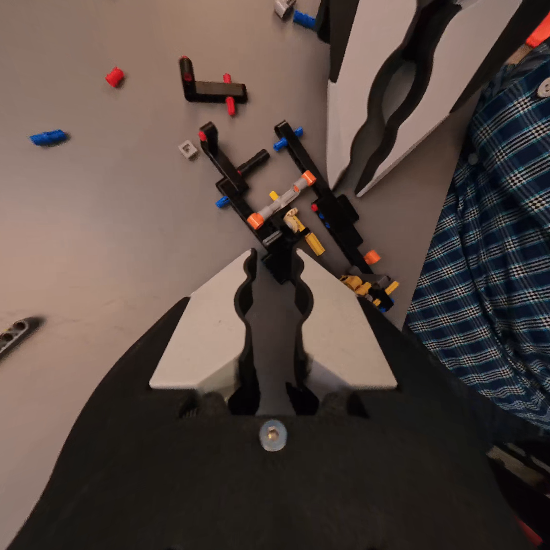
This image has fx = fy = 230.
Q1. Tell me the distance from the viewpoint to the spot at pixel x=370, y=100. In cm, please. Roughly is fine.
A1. 18 cm

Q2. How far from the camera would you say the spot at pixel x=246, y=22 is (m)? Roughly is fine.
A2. 0.15 m

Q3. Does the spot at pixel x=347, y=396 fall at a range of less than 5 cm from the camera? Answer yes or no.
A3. no

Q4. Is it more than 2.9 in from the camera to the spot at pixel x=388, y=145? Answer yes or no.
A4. yes

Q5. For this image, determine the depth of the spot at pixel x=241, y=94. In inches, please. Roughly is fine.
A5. 6 in

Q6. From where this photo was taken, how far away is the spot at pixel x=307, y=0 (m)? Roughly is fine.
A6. 0.16 m

